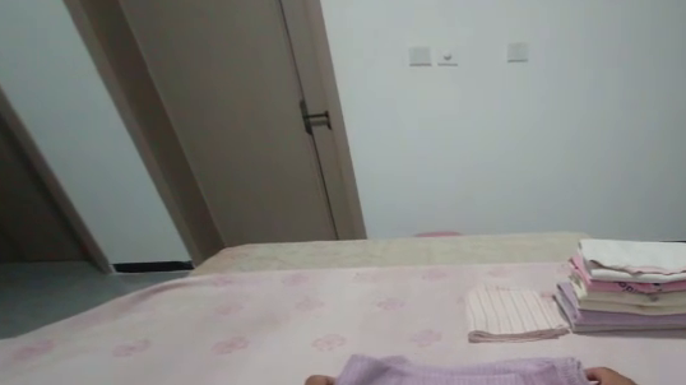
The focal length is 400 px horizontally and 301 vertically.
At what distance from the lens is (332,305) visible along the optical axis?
2.402ft

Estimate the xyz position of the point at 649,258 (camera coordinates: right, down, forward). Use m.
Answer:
(0.425, 0.106, 0.468)

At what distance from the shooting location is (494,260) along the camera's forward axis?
2.754 ft

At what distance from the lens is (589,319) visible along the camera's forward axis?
47.6 centimetres

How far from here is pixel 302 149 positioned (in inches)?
90.01

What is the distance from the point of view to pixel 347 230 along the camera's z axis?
2.29 meters

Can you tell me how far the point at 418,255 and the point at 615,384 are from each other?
2.206 feet

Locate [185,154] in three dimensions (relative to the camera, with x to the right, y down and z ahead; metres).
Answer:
(-0.732, -0.210, 2.446)

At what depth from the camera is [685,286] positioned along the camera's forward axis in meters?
0.42

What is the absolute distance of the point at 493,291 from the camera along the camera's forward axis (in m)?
0.62

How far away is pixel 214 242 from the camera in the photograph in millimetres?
2461

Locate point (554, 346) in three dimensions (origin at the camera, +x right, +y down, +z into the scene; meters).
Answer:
(0.284, 0.275, 0.462)

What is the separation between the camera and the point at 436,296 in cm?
70.6
